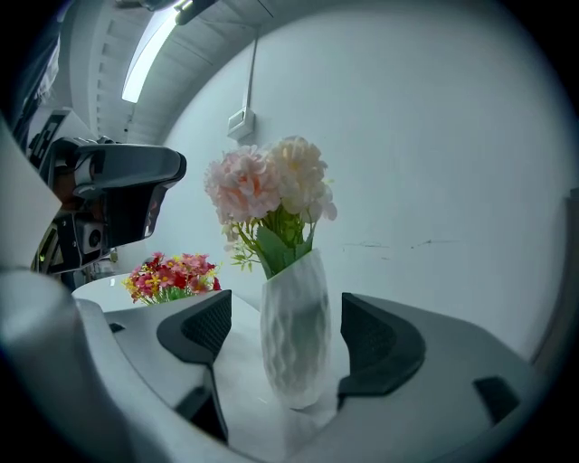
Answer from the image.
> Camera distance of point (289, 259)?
about 99mm
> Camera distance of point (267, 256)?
about 101mm
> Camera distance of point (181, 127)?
about 813mm
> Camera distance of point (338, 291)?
about 269mm
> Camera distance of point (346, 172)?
about 254mm
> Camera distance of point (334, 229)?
about 273mm
